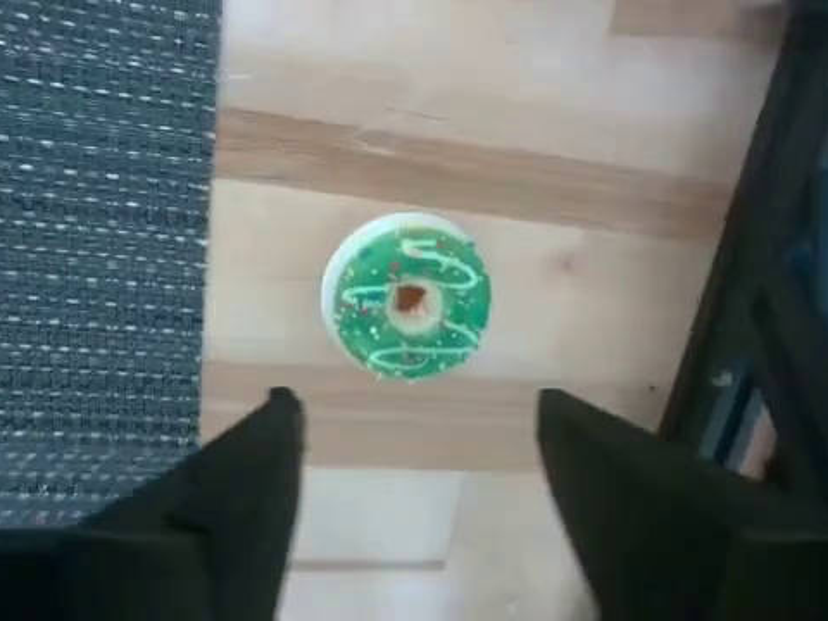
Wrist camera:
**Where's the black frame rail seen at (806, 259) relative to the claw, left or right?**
right

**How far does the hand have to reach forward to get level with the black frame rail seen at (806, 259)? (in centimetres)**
6

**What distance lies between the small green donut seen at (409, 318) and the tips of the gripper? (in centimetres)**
5

